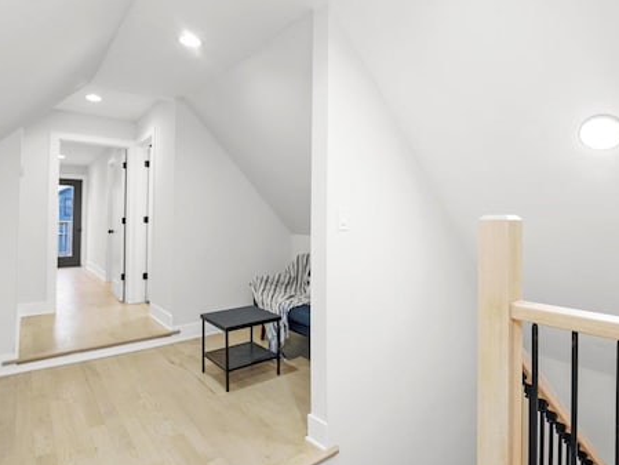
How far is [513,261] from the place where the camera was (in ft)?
2.93

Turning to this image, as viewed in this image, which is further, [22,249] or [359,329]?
[22,249]

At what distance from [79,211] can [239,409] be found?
7707 millimetres

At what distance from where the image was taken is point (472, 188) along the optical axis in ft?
7.80

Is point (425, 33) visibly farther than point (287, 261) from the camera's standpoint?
No

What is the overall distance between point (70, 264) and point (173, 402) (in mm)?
7287

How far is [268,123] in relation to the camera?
128 inches

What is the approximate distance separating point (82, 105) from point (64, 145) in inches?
103

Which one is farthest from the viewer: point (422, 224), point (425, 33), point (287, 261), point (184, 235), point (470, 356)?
point (287, 261)

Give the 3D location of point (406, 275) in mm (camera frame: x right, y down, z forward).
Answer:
(611, 265, 2413)

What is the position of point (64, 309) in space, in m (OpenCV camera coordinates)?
(-2.82, 0.89, 4.81)

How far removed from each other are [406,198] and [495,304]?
1.55 m

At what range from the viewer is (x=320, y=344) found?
204cm

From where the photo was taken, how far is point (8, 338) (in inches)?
124

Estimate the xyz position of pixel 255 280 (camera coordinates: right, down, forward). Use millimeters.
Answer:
(-540, 495, 4131)

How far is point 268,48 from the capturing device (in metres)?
2.63

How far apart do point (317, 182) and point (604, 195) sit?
148 centimetres

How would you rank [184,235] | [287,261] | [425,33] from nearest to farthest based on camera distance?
[425,33] → [184,235] → [287,261]

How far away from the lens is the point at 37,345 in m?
3.52

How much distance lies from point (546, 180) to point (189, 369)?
2.83 meters

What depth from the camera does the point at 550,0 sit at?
149cm

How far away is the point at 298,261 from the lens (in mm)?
4127

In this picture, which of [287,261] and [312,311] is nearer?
[312,311]
